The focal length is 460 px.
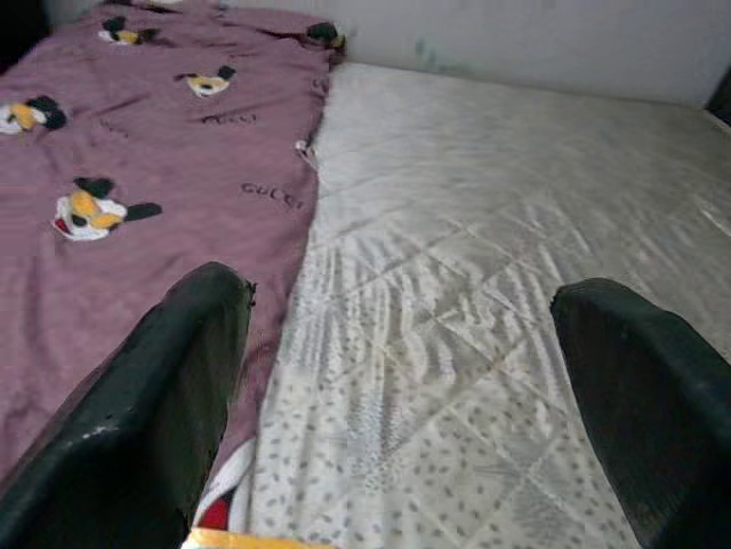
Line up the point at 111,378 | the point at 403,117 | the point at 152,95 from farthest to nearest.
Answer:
the point at 403,117 > the point at 152,95 > the point at 111,378

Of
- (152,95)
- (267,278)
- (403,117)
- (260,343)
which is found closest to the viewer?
(260,343)

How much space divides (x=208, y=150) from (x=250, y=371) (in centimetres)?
46.0

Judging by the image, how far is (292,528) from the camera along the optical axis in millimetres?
393

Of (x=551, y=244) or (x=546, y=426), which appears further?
(x=551, y=244)

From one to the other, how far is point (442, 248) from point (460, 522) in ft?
1.284

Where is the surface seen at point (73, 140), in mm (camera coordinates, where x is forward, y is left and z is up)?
(760, 479, 213)

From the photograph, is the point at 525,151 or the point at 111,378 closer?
the point at 111,378

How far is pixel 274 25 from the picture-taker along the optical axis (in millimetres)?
1150

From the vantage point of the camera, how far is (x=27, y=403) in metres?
0.416

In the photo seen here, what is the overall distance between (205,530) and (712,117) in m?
1.615

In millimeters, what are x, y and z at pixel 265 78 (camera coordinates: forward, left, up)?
(1008, 219, 417)

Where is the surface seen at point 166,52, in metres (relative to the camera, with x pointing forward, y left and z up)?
(1.043, 0.451, 0.491)

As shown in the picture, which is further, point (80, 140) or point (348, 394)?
point (80, 140)

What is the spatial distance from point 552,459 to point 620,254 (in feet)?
1.414

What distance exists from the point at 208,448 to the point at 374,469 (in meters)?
0.393

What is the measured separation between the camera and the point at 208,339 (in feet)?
0.246

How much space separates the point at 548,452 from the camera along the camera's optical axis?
474 mm

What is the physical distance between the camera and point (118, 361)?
63 millimetres

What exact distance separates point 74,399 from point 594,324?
0.276 feet

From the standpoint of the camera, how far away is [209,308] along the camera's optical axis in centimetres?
7.7

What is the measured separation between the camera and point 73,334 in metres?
0.483

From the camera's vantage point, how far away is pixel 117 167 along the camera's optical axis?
2.359 feet
